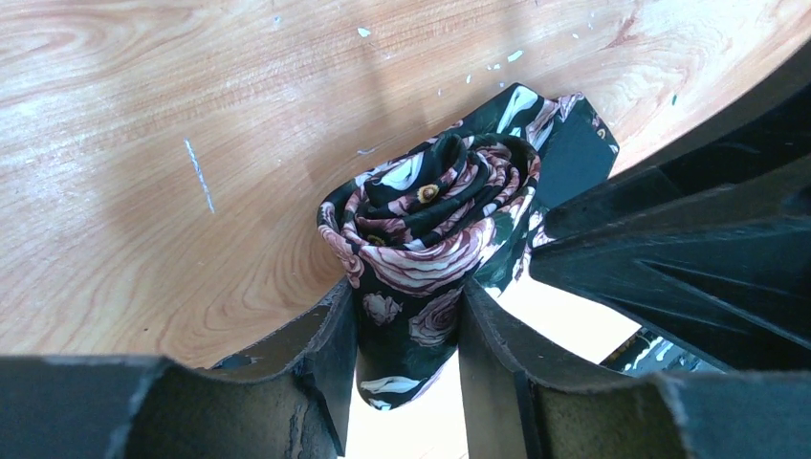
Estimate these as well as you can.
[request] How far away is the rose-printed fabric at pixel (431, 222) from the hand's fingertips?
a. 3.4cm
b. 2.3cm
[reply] a
